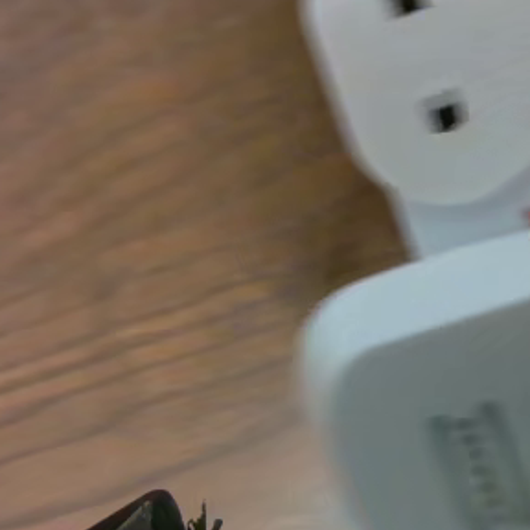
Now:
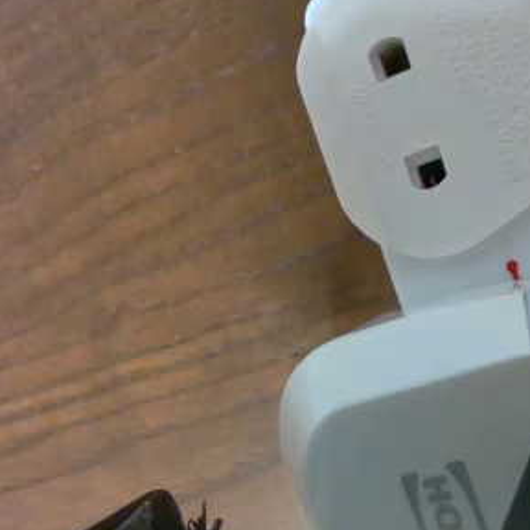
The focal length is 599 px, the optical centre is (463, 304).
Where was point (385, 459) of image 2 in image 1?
[413, 401]
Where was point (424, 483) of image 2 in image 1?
[453, 425]
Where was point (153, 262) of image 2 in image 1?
[154, 222]
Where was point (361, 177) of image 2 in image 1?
[375, 121]
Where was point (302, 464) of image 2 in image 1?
[325, 411]
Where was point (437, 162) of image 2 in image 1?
[453, 105]
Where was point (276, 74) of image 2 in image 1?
[280, 23]
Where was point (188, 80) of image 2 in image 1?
[187, 30]
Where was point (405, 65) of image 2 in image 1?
[420, 2]
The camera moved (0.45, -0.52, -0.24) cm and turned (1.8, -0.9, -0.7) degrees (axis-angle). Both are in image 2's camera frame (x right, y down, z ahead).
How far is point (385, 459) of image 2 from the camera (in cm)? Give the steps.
In image 1: (413, 401)
Lens distortion: small
Corrected for the turn = (413, 401) rotated by (-1.8, 0.9, 0.7) degrees = (421, 420)
Parallax in y = 420 - 459 = -39 px
Pixels from centre = 420 - 304 = 116 px
Depth = (focal length * move down - pixels from centre * move ahead) / parallax = (599 * (-0.52) - 116 * (-0.24)) / (-39) = (-311.48 - (-27.84)) / (-39) = -283.64 / (-39) = 7.3 cm
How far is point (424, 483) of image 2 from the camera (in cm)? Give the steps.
In image 1: (453, 425)
Lens distortion: small
Corrected for the turn = (453, 425) rotated by (-1.8, 0.9, 0.7) degrees = (461, 445)
Parallax in y = 445 - 483 = -38 px
Pixels from centre = 445 - 304 = 141 px
Depth = (focal length * move down - pixels from centre * move ahead) / parallax = (599 * (-0.52) - 141 * (-0.24)) / (-38) = (-311.48 - (-33.84)) / (-38) = -277.64 / (-38) = 7.3 cm
